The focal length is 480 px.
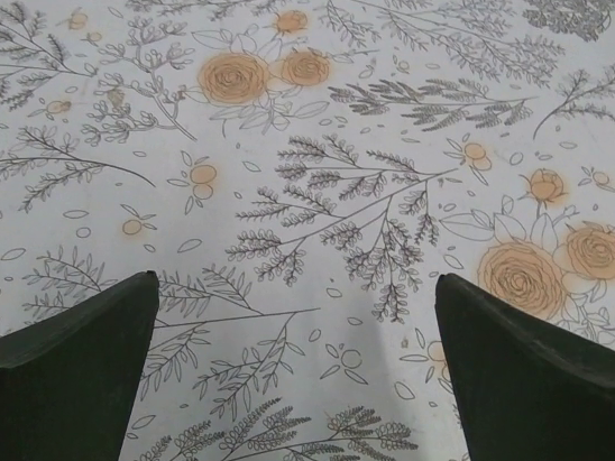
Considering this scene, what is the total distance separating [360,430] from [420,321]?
51mm

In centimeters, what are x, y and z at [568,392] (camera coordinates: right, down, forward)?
(4.2, 2.6, 7.7)

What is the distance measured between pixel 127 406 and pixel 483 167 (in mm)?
196

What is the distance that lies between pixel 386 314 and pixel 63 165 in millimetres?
173

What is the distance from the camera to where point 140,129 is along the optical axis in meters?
0.250

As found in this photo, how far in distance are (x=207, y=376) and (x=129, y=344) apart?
0.247ft

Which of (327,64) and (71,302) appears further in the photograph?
(327,64)

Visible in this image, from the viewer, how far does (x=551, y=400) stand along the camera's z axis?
0.083 m

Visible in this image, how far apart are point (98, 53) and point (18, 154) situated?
0.076 metres

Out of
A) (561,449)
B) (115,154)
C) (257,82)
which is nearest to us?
(561,449)

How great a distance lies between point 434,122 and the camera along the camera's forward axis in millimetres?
256

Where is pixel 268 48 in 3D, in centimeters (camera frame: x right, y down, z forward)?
(-2.3, -10.6, 27.9)

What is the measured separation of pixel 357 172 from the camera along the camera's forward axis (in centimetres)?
24.1

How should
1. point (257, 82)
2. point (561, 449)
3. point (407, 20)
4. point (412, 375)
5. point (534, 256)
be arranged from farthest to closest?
point (407, 20) → point (257, 82) → point (534, 256) → point (412, 375) → point (561, 449)

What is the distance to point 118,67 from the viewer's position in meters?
0.270

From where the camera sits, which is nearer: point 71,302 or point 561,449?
point 561,449

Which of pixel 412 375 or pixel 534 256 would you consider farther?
pixel 534 256

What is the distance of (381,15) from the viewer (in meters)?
0.294

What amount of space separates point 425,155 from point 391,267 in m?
0.066

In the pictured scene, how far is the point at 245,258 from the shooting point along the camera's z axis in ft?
0.716

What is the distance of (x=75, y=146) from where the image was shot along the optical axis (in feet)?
0.802

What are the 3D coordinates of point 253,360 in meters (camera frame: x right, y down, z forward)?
(-0.022, 0.053, 0.197)

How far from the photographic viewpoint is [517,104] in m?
0.263
